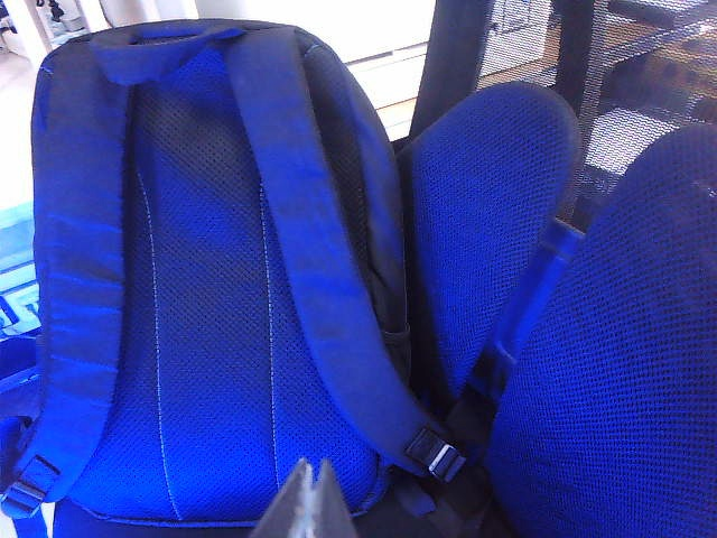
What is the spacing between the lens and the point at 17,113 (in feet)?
2.004

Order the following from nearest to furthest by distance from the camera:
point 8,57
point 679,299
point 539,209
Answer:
point 679,299, point 539,209, point 8,57

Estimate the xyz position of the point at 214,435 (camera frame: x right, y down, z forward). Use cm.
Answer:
(-12.8, 14.3, 43.4)

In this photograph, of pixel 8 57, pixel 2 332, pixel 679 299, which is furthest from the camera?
pixel 2 332

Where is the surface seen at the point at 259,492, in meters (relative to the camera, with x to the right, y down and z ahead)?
(-0.093, 0.198, 0.451)

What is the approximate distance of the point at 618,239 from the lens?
11.84 inches

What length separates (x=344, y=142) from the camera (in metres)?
0.408

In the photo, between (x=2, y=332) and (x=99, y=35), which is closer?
(x=99, y=35)

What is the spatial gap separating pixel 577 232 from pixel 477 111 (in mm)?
111

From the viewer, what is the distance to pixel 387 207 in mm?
423

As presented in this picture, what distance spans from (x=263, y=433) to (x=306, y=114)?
0.870 feet

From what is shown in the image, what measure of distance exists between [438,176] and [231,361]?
9.08 inches

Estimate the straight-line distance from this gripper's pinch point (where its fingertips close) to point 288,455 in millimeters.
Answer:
372

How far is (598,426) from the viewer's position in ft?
1.109

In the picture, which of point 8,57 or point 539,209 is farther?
point 8,57

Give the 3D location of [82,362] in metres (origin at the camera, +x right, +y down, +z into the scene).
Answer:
(-0.232, 0.078, 0.420)

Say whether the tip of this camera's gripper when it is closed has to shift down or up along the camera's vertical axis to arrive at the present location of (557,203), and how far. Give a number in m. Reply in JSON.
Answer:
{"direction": "up", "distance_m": 0.079}

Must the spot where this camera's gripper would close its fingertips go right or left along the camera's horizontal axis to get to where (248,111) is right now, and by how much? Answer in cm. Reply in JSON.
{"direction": "left", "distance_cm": 7.9}

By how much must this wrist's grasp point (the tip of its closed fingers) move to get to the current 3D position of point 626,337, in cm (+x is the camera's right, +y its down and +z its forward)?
(16.6, 0.5, 21.1)

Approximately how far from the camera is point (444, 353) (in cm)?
45.5

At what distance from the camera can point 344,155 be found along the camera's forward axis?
1.342ft

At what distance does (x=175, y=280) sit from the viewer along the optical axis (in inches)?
16.96

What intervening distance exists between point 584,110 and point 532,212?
16.7 centimetres

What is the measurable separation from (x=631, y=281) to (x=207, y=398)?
0.333 metres

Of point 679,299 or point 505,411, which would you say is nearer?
point 679,299

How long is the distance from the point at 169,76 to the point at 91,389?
0.261m

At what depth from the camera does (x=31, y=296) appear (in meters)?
1.197
